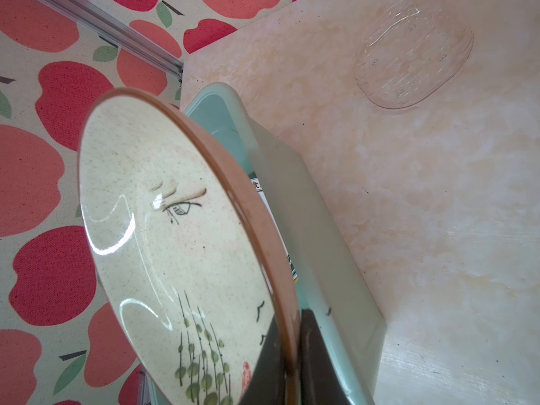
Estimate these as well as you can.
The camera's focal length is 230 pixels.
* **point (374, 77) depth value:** 33.2 cm
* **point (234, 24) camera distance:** 52.9 cm
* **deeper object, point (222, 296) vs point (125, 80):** point (125, 80)
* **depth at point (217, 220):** 12.3 cm
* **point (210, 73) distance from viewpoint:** 58.1 cm
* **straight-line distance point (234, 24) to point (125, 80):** 31.4 cm
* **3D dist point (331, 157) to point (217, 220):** 29.0 cm
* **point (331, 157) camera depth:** 36.9 cm
